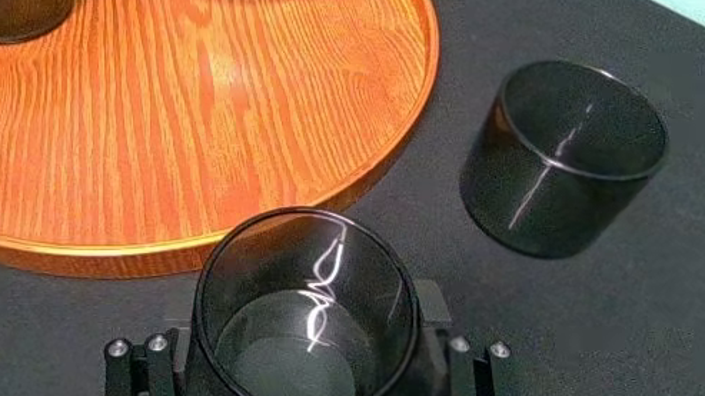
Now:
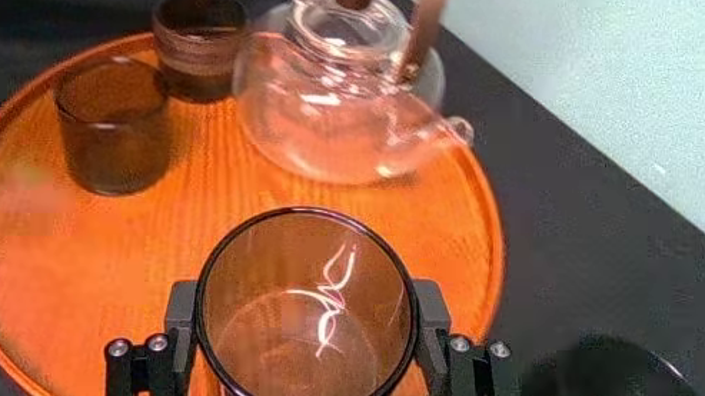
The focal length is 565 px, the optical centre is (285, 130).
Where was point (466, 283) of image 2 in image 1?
[406, 67]
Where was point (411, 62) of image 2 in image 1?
out of view
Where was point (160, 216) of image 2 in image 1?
[70, 56]
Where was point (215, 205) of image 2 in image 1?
[129, 38]
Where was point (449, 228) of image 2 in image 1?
[383, 22]
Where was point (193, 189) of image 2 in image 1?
[103, 26]
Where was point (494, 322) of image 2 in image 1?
[439, 98]
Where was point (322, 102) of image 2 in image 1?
out of view
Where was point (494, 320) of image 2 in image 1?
[439, 96]
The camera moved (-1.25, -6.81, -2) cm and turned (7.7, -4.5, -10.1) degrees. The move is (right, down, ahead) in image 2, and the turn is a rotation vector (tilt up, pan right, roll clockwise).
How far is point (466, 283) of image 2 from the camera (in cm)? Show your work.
In image 1: (406, 67)
Lens distortion: small
With the camera's turn undone = (406, 67) rotated by (-7.7, 4.5, 10.1) degrees = (455, 169)
Shift in y = 169 - 283 = -114 px
Pixels from centre = 169 - 130 = 39 px
Depth = (focal length · move down - pixels from centre · move ahead) / shift = (565 · (-6.81) - 39 · (-2)) / (-114) = (-3847.65 - (-78)) / (-114) = -3769.65 / (-114) = 33.1 cm
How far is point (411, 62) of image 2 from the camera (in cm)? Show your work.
In image 1: out of view, so can't triangulate
Depth by eye ≈ 31.4 cm
